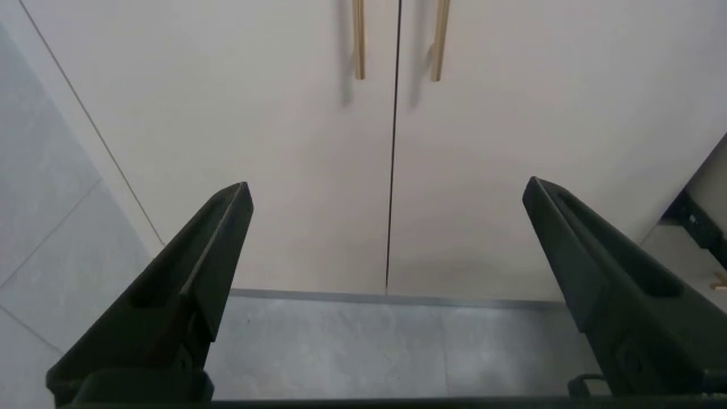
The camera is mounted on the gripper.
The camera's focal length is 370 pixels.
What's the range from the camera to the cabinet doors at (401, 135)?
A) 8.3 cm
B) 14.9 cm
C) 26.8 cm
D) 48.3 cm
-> D
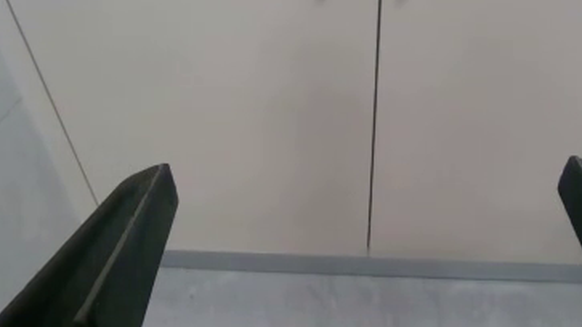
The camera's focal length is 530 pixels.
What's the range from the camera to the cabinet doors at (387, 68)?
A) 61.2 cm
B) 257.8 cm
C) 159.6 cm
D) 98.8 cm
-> A
